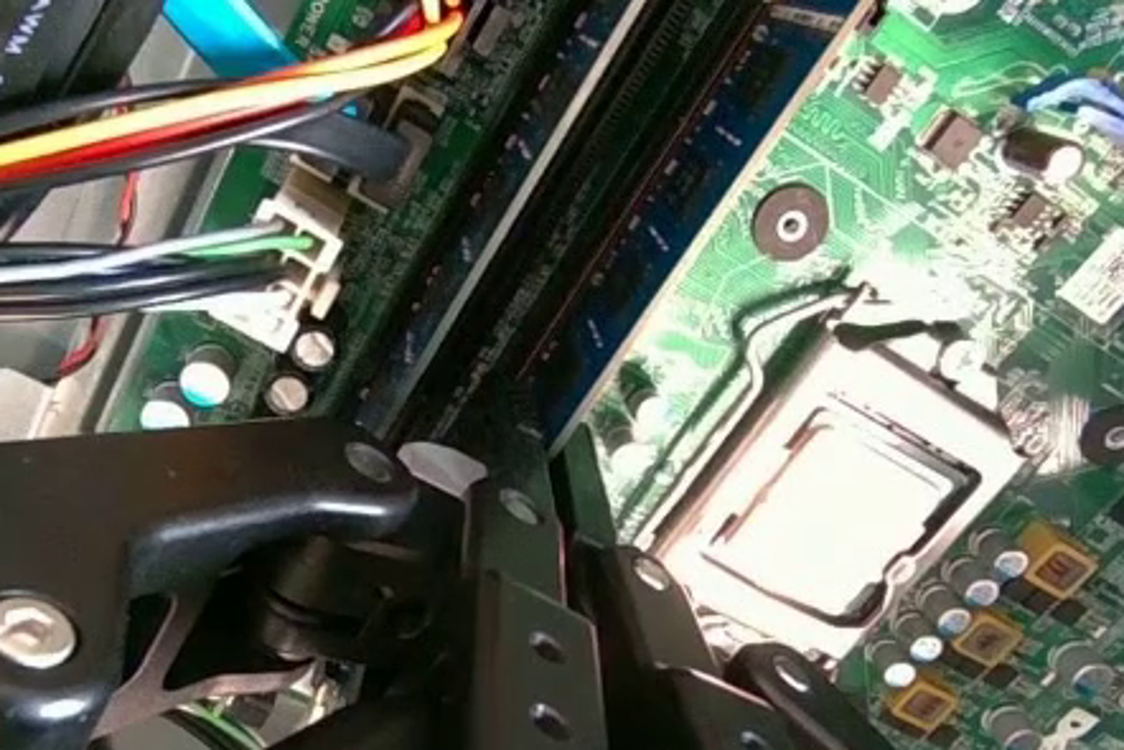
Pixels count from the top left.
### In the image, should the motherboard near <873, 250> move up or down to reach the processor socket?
down

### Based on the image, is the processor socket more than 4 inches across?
no

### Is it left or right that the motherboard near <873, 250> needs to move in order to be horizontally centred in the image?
left

